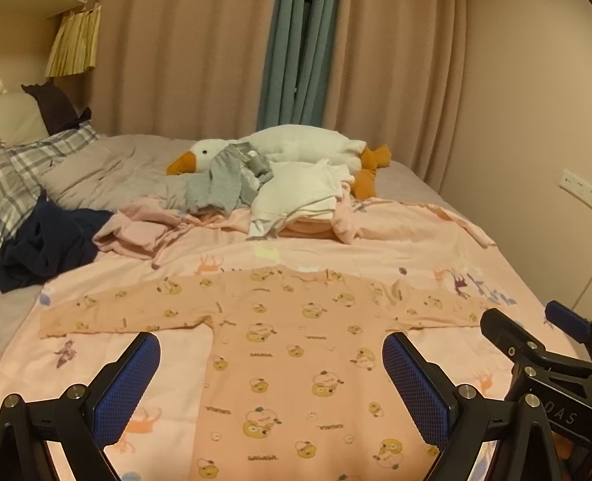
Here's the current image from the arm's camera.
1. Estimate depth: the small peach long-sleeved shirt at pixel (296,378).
35.5 cm
